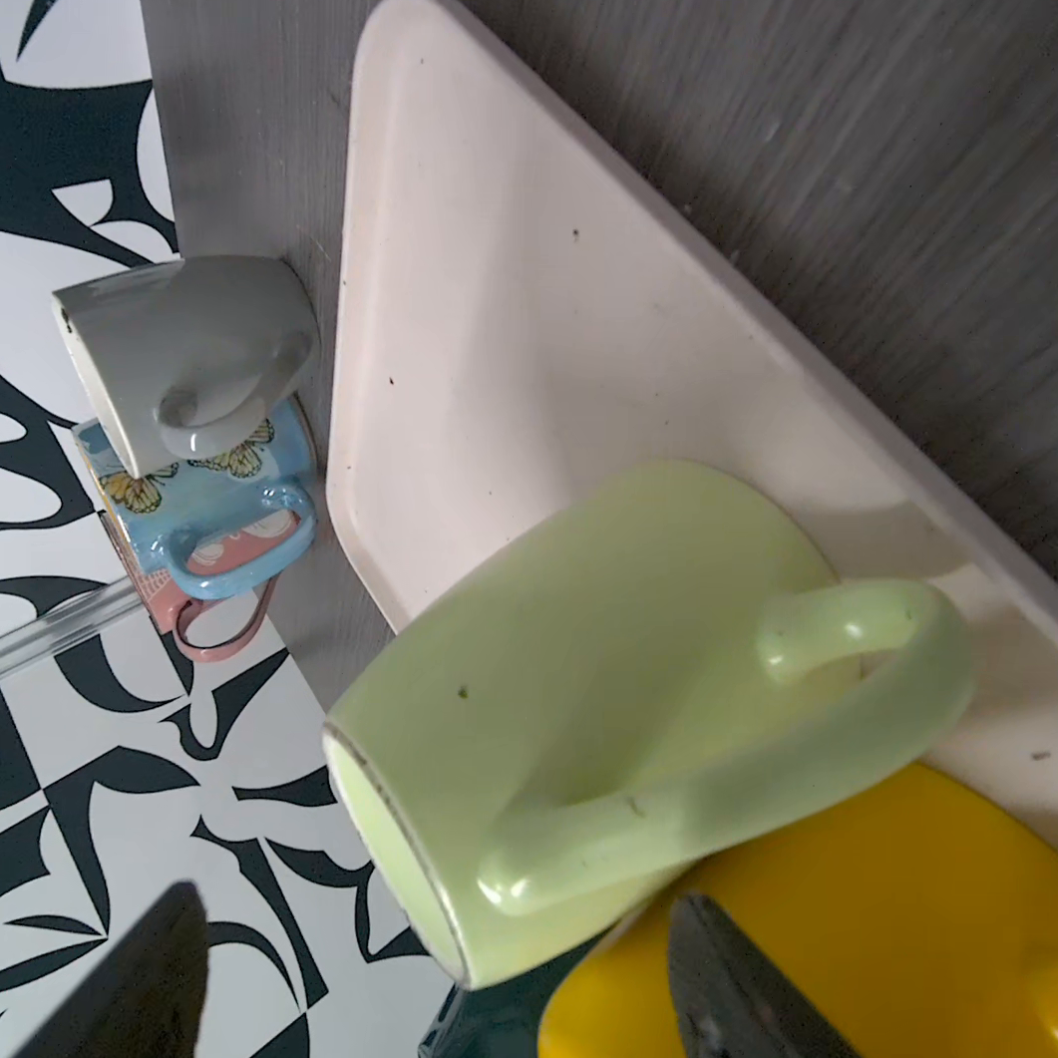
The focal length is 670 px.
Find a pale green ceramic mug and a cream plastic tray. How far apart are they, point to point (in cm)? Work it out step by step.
Pale green ceramic mug: at (619, 707), depth ≈ 12.3 cm
Cream plastic tray: at (559, 346), depth ≈ 18.7 cm
Offset across the image ≈ 7.9 cm
Depth offset = 18.7 - 12.3 = 6.4 cm
Distance = √(offset across the image² + depth offset²) = √(7.9² + 6.4²) = 10.2 cm
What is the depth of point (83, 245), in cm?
46.5
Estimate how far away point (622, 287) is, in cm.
16.1
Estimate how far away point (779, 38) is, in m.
0.114
